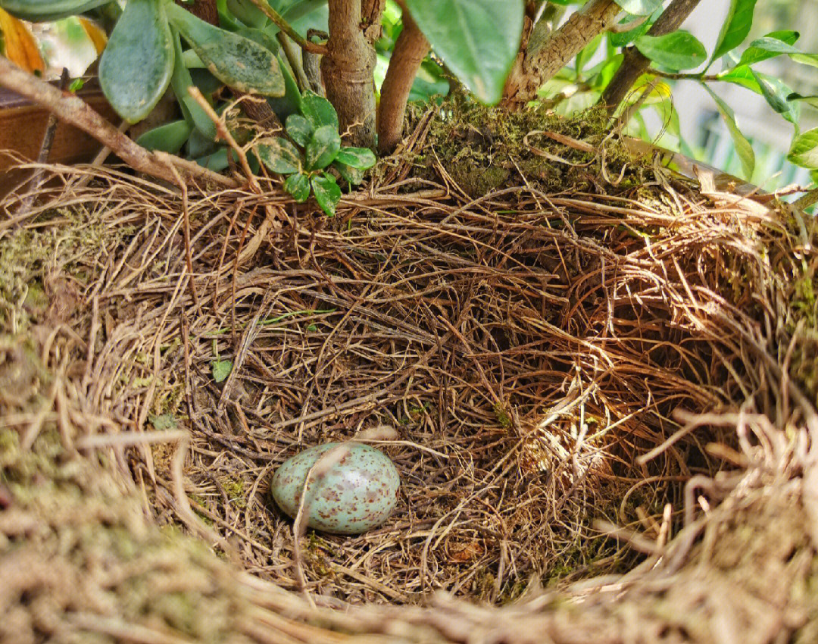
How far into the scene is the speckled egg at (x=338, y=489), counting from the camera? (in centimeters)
roughly 19.6 cm

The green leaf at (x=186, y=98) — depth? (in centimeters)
roughly 19.4 cm

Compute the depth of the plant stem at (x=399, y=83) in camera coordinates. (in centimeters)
roughly 19.8 cm

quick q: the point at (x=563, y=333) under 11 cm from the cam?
no

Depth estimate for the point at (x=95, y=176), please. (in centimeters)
roughly 20.3 cm

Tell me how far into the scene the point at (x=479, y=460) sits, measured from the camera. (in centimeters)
roughly 22.1 cm

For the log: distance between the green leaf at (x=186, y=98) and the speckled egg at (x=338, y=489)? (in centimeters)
roughly 10.6 cm

